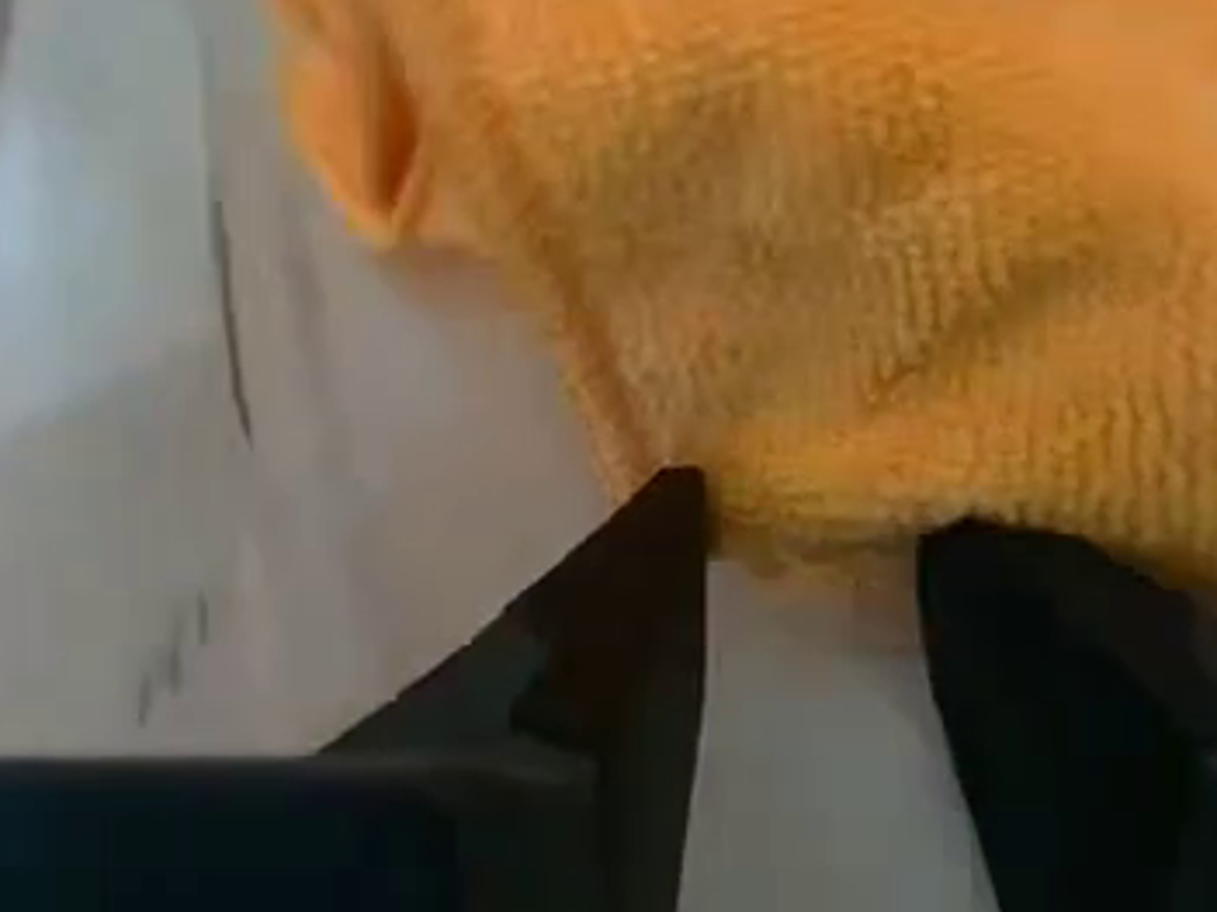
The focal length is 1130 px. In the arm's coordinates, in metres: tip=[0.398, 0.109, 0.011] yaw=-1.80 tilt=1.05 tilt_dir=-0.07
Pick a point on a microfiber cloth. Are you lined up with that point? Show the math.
Microfiber cloth: at (1201, 206)
Where the gripper would land if lowered vertically: (823, 519)
Offset right in the image ≈ 0.038 m
Offset up in the image ≈ 0.014 m
Image right, in the arm's axes = (cos(yaw), sin(yaw)) = (cos(-1.80), sin(-1.80)) = (-0.227, -0.974)
Image up, in the arm's axes = (-sin(yaw), cos(yaw)) = (0.974, -0.227)
Move = offset right × image right + offset up × image up = 0.038 × (-0.227, -0.974) + 0.014 × (0.974, -0.227) = (0.005, -0.040) m
Target = tip + move = (0.398, 0.109) + (0.005, -0.040) = (0.403, 0.069) m
Length of the move = √(0.005² + (-0.040)²) = 0.040 m
Lined up (within 0.02 m)? 0.040 ≥ 0.02, so no
